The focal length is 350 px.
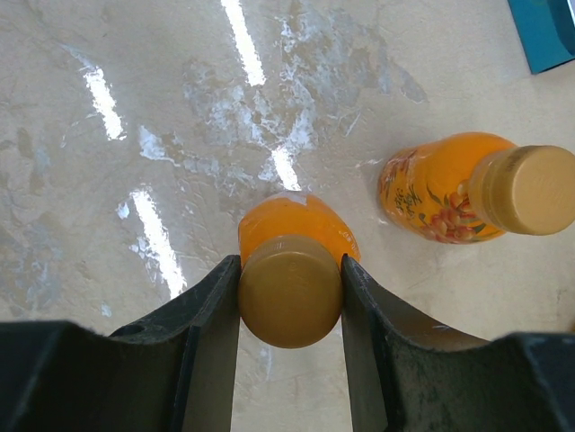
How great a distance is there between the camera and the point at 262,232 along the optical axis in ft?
0.54

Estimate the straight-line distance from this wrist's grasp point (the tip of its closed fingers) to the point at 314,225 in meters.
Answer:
0.03

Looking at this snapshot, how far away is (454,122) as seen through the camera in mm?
266

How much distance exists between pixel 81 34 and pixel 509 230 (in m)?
0.27

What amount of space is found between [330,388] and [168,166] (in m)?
0.20

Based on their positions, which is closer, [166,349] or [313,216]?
[166,349]

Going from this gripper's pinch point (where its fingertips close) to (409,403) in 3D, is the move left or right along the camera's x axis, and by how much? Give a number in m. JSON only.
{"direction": "right", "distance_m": 0.022}

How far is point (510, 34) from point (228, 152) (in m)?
0.23

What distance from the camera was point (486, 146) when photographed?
0.18 meters

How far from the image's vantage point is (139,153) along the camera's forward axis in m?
0.23

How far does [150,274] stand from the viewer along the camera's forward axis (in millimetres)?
245

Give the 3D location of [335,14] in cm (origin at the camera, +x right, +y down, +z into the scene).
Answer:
(2.9, -14.4, 24.4)

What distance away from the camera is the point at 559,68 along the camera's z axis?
274 mm

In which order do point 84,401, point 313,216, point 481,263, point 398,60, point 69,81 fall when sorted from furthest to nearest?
point 481,263
point 398,60
point 69,81
point 313,216
point 84,401

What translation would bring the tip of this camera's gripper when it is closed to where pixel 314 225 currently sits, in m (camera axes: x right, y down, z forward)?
(0.010, -0.016, 0.016)

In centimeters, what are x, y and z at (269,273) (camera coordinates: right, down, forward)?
(-0.9, 1.9, 13.0)

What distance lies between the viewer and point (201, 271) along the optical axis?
0.818 ft

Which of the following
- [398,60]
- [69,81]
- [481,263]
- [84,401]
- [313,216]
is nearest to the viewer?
[84,401]

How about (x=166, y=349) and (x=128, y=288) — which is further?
(x=128, y=288)

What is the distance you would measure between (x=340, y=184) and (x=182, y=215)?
114mm

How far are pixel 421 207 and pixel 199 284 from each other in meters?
0.14

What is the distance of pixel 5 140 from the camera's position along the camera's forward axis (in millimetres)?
222

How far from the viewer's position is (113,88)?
8.99 inches

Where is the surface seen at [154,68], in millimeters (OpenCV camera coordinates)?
(-92, -100, 231)

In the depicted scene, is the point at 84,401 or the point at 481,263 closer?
the point at 84,401

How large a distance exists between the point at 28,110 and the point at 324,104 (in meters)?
0.19

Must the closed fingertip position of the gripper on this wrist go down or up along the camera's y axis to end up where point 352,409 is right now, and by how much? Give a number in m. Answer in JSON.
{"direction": "down", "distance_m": 0.044}
